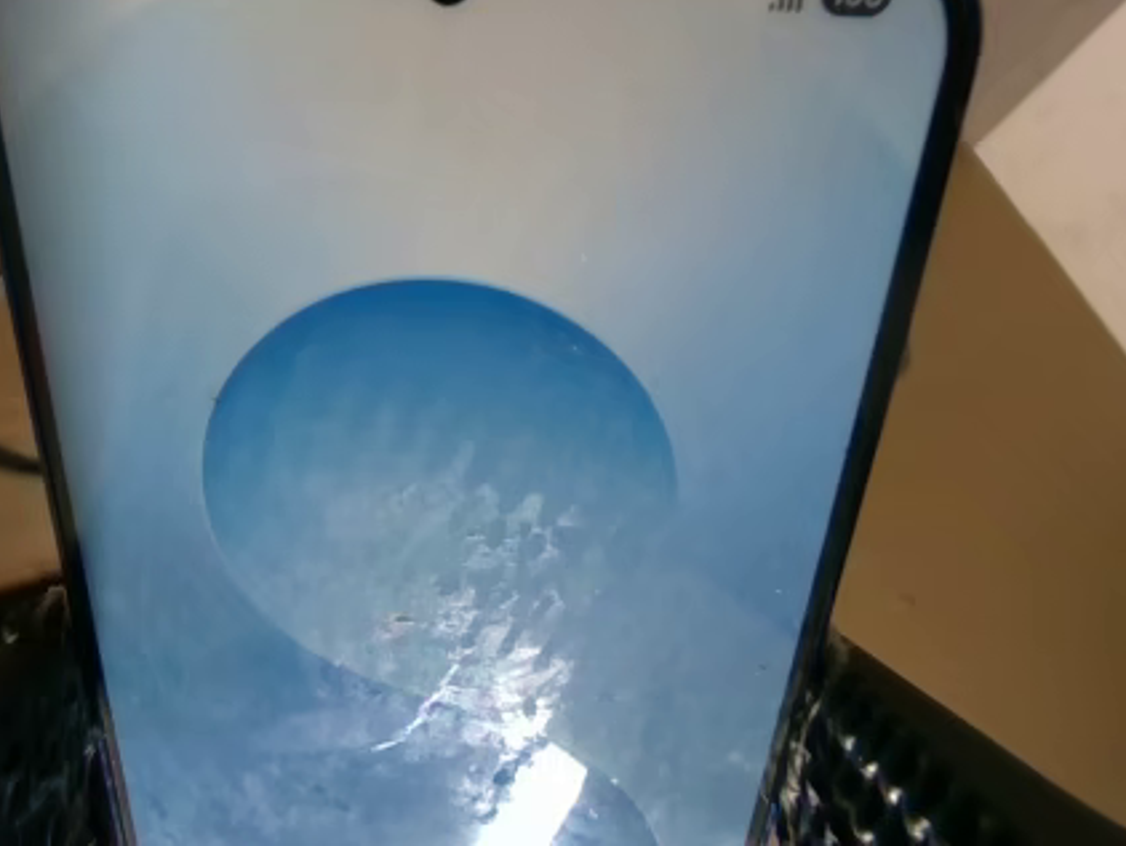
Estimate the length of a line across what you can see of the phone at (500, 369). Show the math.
Actual span ≈ 7.7 cm
Opposite edges: (25, 369), (895, 369)
Span in the image = 895 - 25 = 870 px
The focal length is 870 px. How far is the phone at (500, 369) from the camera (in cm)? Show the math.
Distance from the camera = focal length · actual span / span in the image = 870 · 7.7 / 870 = 7.7 cm
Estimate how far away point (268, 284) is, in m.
0.07
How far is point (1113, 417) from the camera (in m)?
0.76
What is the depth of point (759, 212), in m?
0.07
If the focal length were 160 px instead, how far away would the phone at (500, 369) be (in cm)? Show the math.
Distance from the camera = focal length · actual span / span in the image = 160 · 7.7 / 870 = 1.4 cm
